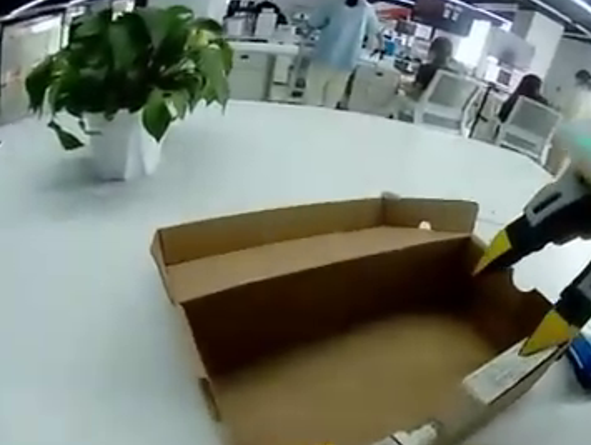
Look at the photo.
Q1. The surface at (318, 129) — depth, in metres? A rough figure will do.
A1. 0.86 m

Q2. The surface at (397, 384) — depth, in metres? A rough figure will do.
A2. 0.27 m

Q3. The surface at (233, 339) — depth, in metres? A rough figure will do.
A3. 0.26 m

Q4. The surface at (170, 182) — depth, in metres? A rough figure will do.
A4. 0.56 m

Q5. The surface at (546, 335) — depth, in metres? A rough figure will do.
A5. 0.18 m

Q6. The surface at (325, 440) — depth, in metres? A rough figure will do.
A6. 0.22 m

